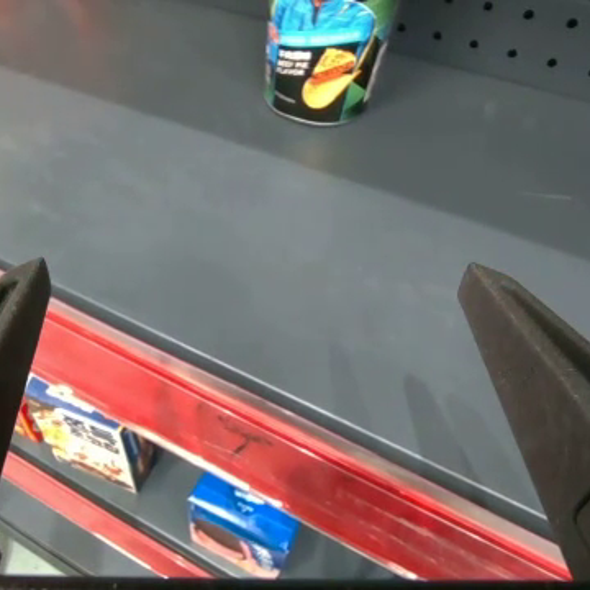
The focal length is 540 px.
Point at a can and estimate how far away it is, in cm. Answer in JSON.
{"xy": [326, 33], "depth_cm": 30.1}
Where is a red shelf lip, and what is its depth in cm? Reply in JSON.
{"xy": [399, 518], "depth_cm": 20.8}
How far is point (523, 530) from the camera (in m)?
0.189
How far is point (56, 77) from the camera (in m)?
0.377
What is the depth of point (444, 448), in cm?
22.1
